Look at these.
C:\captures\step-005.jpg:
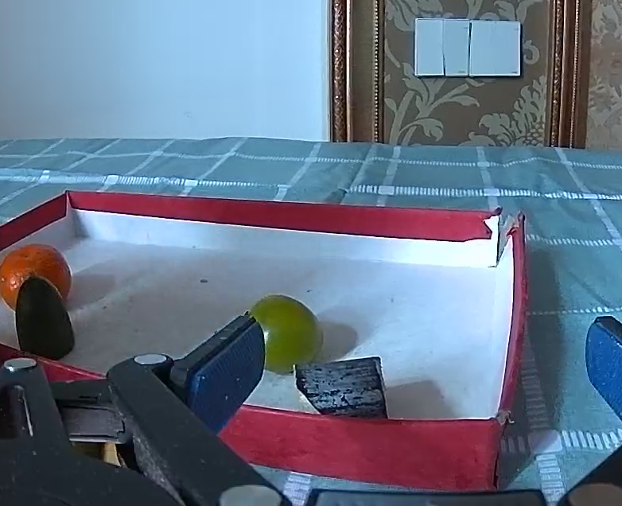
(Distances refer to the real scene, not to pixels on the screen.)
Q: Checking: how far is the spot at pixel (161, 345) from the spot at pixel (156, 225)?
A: 13.2 cm
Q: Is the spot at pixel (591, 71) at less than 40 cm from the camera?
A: No
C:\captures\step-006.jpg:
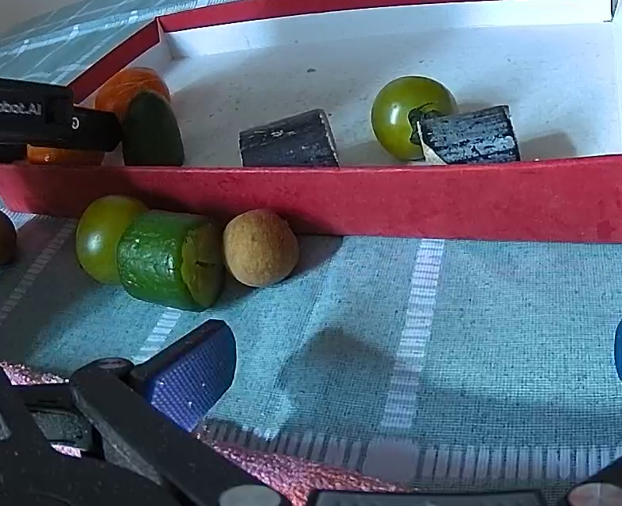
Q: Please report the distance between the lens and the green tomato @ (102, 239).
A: 21.3 cm
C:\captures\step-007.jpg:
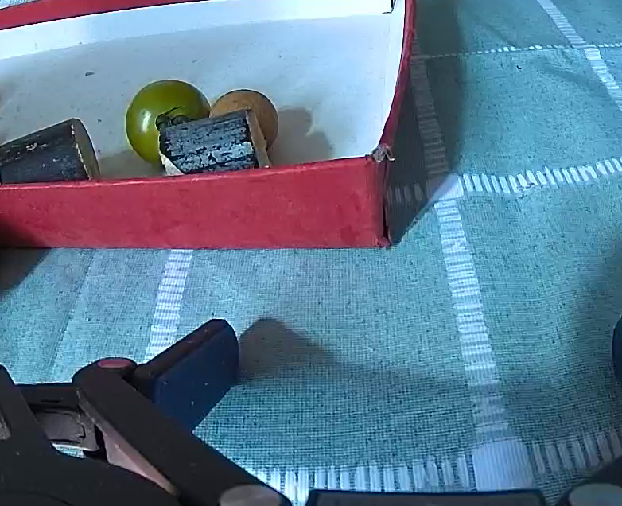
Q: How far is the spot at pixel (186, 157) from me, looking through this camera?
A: 18.1 cm
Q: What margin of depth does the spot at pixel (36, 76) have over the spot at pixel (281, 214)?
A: 14.2 cm
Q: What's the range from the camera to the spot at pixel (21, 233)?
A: 20.1 cm
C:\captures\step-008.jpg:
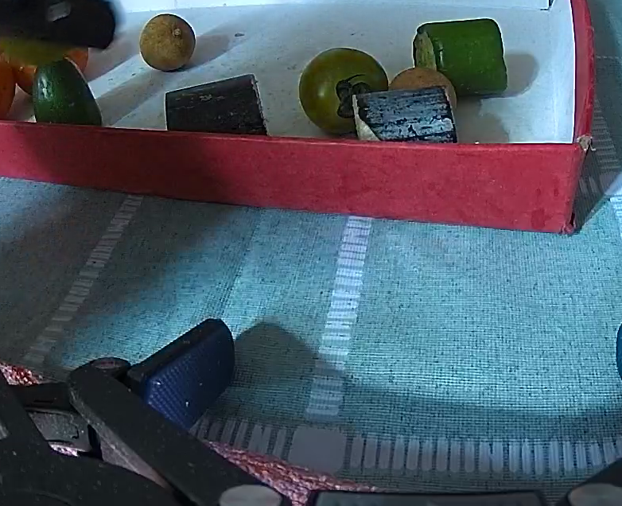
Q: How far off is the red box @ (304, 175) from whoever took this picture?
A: 18.6 cm
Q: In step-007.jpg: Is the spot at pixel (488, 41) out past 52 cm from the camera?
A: No
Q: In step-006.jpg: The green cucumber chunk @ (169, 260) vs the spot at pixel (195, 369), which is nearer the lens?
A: The spot at pixel (195, 369)
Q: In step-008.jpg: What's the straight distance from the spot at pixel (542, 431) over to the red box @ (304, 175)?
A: 10.4 cm
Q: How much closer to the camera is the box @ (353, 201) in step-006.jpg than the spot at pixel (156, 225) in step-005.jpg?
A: 20.6 cm
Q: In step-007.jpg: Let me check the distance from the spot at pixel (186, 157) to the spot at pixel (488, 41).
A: 18.4 cm
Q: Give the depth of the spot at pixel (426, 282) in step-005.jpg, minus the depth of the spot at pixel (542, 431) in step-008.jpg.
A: 20.1 cm
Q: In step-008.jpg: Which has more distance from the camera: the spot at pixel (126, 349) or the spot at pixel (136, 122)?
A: The spot at pixel (136, 122)
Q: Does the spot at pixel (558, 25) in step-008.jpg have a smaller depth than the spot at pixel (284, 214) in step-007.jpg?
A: No
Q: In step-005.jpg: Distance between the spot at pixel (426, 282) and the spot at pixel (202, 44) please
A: 72.4 cm
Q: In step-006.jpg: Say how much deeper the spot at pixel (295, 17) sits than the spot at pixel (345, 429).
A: 20.5 cm
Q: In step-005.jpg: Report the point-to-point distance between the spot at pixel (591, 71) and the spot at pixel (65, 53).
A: 92.5 cm
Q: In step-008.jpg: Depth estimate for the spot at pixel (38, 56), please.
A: 24.4 cm
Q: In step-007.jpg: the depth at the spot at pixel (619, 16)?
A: 29.8 cm
